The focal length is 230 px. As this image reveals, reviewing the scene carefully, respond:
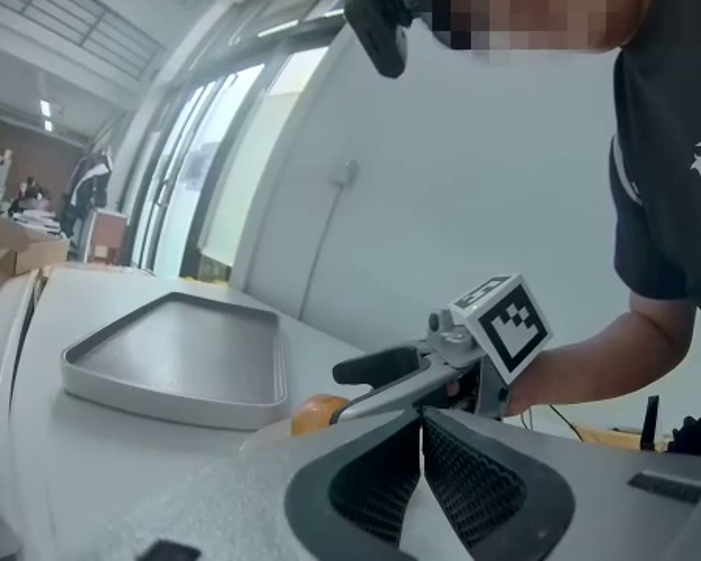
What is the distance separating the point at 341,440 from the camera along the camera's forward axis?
0.074 m

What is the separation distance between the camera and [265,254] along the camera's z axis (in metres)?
0.872

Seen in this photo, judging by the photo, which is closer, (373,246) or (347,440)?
(347,440)

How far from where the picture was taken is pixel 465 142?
602mm

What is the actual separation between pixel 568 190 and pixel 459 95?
1.551 feet

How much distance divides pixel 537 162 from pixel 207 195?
62.10 inches

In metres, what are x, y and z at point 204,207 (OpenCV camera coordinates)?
(-0.852, -0.417, 1.300)

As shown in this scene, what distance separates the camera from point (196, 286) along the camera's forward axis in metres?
0.743

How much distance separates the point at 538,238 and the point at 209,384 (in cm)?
76.6

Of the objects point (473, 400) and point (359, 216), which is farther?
point (359, 216)

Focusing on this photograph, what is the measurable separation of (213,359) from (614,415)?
0.975m

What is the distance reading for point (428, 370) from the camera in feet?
0.528

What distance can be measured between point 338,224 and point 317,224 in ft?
0.247

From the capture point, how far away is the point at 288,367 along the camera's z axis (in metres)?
0.422

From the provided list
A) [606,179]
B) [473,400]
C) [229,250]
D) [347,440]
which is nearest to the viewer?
[347,440]

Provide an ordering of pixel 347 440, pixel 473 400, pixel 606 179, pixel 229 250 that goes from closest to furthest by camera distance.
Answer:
pixel 347 440 → pixel 473 400 → pixel 606 179 → pixel 229 250

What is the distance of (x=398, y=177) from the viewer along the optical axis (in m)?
0.686

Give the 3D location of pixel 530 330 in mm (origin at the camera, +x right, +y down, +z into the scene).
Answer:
(141, 39, 147)

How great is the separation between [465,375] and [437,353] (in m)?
0.032

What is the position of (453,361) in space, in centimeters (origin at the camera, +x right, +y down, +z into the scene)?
(7.6, 6.2, 15.9)

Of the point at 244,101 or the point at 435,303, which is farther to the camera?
the point at 244,101

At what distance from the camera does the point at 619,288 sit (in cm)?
38.0

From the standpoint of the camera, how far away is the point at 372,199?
71.8cm
